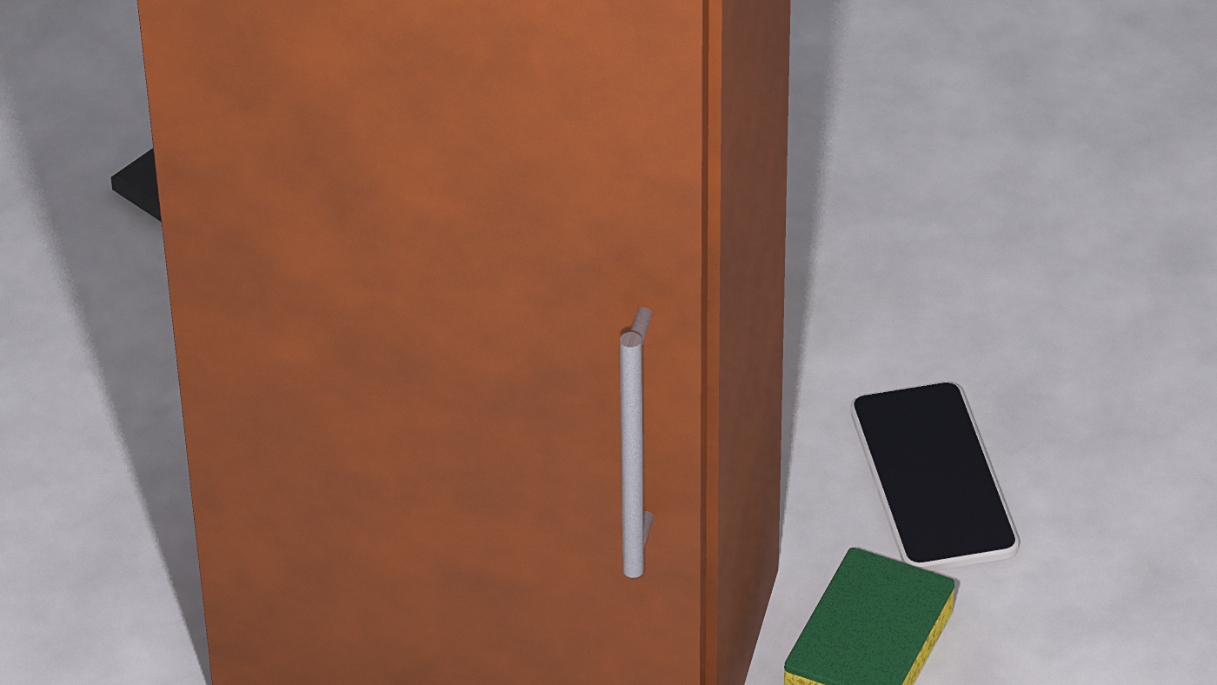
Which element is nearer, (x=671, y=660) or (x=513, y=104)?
(x=513, y=104)

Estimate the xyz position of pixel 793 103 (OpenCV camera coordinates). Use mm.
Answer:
(120, -155, 2971)

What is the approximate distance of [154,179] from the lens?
2.904m

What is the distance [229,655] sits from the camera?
2570 mm

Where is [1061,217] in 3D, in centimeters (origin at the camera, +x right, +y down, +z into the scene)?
(28.6, -7.9, 289.1)

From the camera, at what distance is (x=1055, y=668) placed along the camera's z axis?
2.623m

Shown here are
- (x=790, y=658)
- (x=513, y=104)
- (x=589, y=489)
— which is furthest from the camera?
(x=790, y=658)

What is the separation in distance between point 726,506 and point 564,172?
26.9 cm

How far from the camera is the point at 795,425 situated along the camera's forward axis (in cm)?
276.3

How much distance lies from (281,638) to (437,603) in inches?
4.18

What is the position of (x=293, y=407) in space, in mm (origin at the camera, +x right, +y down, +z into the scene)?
(-166, 34, 2413)

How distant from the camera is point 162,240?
2.886 m

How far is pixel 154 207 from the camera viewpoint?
2.891 metres

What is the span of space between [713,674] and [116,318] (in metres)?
0.530

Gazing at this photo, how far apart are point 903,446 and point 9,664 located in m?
0.546

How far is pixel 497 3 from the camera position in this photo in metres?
2.180

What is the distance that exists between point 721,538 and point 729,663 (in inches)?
5.05

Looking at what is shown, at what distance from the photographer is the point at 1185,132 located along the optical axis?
2.947 m

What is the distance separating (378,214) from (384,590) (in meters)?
0.283

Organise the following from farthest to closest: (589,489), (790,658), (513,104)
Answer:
1. (790,658)
2. (589,489)
3. (513,104)

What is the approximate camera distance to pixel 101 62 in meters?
3.008
